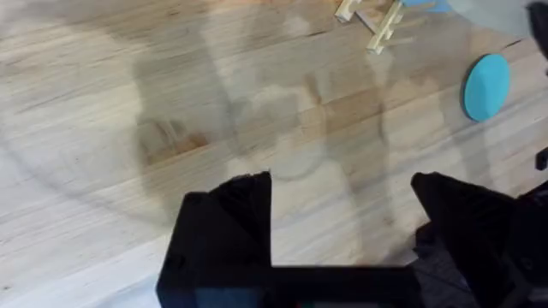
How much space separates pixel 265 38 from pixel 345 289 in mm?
326

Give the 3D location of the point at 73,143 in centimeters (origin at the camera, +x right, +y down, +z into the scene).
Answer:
(-20.4, -1.4, 32.0)

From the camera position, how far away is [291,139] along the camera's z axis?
423 mm

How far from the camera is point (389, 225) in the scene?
0.55 metres

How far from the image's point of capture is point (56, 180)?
324mm

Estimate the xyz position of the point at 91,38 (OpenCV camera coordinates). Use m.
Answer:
(-0.176, -0.115, 0.304)

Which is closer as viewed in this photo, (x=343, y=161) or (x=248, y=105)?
(x=248, y=105)

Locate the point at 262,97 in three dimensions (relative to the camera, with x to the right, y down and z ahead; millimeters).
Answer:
(-11, -75, 390)

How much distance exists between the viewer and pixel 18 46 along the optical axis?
28.3 centimetres

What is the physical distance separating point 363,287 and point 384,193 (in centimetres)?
44.4

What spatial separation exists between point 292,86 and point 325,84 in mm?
51

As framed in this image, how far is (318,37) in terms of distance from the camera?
400 millimetres

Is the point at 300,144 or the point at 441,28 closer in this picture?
the point at 300,144

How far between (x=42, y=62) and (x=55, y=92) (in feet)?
0.10

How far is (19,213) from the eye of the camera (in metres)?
0.32

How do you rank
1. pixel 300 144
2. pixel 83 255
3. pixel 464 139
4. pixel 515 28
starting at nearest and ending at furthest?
pixel 515 28 < pixel 83 255 < pixel 300 144 < pixel 464 139

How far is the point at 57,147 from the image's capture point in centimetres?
31.6

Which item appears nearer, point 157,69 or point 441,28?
point 157,69

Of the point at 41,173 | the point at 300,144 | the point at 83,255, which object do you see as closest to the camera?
the point at 41,173

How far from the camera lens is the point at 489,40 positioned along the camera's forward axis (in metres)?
0.53

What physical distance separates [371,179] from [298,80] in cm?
20.8

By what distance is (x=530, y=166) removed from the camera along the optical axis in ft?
2.23

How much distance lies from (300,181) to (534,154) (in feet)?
1.89
